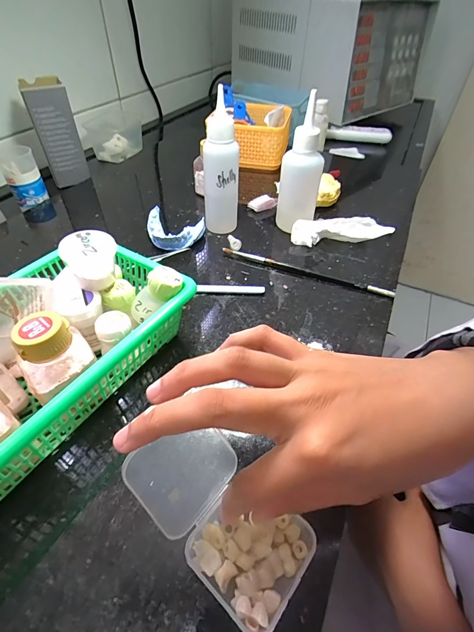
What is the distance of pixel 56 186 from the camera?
51.5 cm

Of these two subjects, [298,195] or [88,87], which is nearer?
[298,195]

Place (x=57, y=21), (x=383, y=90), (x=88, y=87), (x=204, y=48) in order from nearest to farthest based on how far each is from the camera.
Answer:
(x=57, y=21) → (x=88, y=87) → (x=383, y=90) → (x=204, y=48)

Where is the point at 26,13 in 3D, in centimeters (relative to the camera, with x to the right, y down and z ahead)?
(-38.6, -55.7, 59.4)

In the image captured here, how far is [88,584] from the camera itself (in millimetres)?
170

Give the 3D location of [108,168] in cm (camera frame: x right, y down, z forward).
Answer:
(-24.0, -27.5, 60.3)

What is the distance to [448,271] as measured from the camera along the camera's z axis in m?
1.443

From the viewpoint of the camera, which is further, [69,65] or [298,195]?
[69,65]

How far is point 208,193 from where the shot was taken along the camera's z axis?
0.369 meters

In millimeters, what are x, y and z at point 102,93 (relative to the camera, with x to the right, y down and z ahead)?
(-282, -468, 679)

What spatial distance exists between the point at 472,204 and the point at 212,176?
4.519ft

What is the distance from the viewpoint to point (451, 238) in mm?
1371

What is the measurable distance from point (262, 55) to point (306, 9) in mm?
161

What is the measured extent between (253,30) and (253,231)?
60.6 cm

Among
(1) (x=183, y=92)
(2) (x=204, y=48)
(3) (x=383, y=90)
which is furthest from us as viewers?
(1) (x=183, y=92)

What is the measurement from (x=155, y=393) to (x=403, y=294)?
5.201ft

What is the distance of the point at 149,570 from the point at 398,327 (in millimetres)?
1606

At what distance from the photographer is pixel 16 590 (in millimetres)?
169

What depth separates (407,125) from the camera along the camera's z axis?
2.908 ft

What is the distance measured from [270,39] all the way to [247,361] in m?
0.838

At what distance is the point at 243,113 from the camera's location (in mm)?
582

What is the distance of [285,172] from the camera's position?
1.149 ft

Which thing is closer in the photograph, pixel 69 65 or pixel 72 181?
pixel 72 181
